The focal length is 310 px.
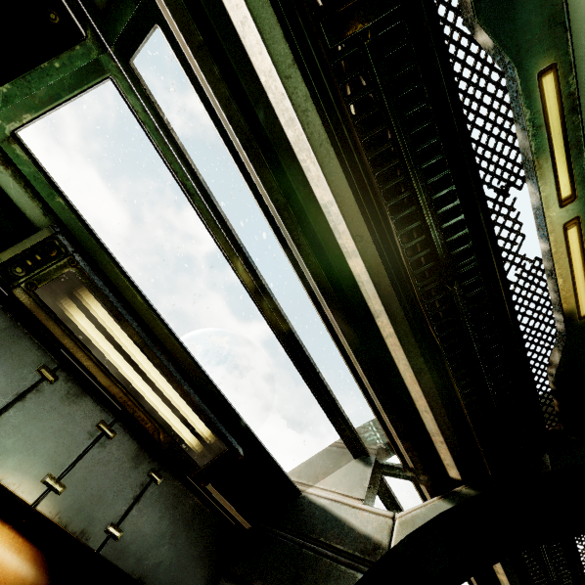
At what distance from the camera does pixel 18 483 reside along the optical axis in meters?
1.70

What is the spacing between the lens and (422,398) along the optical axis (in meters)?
2.11

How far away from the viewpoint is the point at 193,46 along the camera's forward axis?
1429 mm

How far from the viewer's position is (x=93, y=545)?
1.92 metres

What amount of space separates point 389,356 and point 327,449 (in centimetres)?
161

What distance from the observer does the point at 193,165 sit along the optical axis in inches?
71.8

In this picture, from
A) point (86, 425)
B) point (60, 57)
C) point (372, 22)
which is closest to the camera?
point (372, 22)

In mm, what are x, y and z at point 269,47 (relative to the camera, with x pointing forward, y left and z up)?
(1302, 95, 1014)

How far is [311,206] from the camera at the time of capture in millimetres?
1640

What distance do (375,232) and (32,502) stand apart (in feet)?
7.93

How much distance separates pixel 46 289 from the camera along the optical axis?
1770 mm

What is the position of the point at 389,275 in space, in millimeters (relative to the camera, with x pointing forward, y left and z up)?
(1670, -514, 91)

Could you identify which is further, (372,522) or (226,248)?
(372,522)

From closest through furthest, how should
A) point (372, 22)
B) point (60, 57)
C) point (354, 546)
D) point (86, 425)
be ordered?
1. point (372, 22)
2. point (60, 57)
3. point (86, 425)
4. point (354, 546)

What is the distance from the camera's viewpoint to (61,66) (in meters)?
1.58

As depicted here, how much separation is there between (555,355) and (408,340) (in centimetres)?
101

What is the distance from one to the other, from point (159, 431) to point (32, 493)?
72 centimetres

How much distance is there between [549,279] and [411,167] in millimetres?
1110

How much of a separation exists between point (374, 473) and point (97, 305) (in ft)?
8.45

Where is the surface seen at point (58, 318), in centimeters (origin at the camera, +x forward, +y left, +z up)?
(182, 139, -15)

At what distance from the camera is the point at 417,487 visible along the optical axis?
2.78m

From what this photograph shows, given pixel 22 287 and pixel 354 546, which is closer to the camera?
pixel 22 287

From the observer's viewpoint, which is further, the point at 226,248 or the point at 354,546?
the point at 354,546
